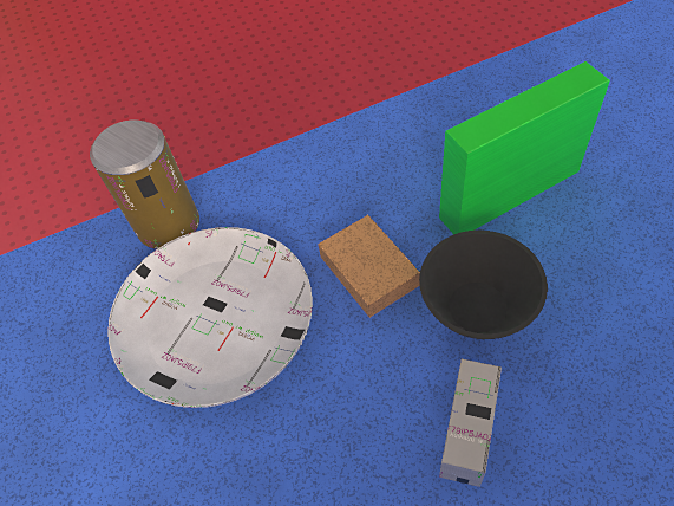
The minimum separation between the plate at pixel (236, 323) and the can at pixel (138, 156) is 0.2 inches.
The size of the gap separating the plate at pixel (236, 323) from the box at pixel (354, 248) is 1.0 inches.
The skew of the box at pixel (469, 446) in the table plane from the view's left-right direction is 74°.
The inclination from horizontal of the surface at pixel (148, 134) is 0°.
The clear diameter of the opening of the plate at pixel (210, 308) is 7.3 inches.
